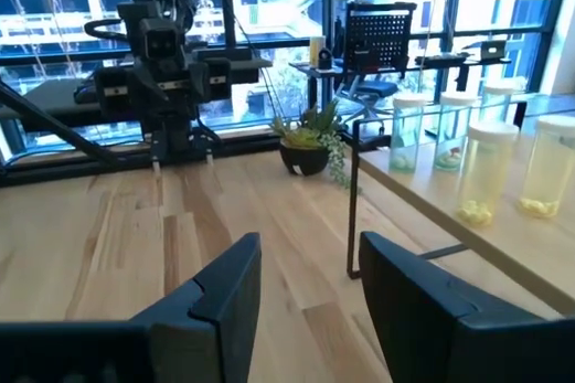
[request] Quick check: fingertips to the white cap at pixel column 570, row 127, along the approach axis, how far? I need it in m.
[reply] Around 0.107m forward.
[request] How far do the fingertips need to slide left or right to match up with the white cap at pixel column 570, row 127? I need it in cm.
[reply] It's 15.5cm to the right.
